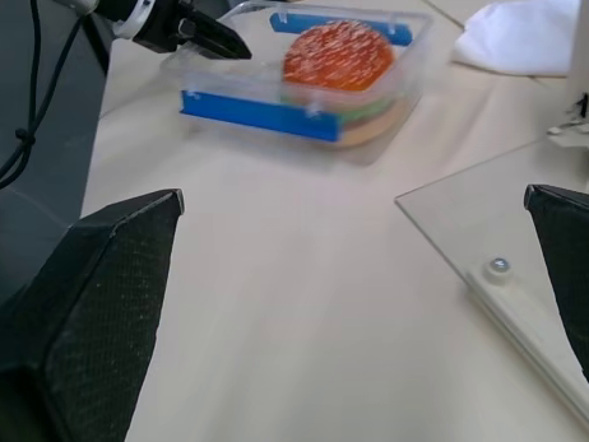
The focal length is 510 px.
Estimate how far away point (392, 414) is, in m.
0.226
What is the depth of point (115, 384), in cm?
6.9
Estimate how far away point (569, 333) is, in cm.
8.7
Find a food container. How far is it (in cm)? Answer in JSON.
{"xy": [244, 92], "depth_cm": 37.2}
